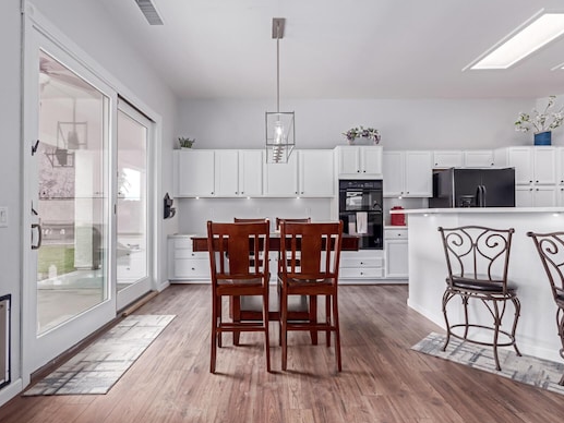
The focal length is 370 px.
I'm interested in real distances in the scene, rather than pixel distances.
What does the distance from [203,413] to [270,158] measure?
4.45 metres

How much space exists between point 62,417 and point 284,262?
1.60m

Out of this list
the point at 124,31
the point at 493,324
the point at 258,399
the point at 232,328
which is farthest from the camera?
the point at 124,31

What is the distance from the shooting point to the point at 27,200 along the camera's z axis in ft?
7.55

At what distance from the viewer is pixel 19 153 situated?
2.24 m

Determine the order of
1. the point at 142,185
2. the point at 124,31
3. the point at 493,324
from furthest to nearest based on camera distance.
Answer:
1. the point at 142,185
2. the point at 124,31
3. the point at 493,324

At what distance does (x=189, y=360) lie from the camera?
110 inches

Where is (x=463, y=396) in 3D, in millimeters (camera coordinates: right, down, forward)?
(1104, 1129, 2298)

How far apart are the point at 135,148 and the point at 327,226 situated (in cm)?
301

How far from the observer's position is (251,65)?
4773 millimetres

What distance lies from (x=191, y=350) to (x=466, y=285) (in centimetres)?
222

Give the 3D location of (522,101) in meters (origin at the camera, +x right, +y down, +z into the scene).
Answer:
(4.14, -1.90, 6.45)

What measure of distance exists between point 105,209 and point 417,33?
3.78 metres

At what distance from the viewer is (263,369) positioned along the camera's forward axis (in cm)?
266

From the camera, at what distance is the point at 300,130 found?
6.34m

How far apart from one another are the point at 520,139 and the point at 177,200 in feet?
19.6

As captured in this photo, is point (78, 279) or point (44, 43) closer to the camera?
point (44, 43)

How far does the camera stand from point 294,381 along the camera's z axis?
2.47 metres

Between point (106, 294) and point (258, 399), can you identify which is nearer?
point (258, 399)

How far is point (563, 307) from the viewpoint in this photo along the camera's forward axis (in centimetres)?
236

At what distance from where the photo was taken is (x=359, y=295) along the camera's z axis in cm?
503

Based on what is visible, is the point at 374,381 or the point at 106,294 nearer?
the point at 374,381

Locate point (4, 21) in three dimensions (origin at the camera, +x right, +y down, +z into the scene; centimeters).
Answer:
(-164, -113, 209)
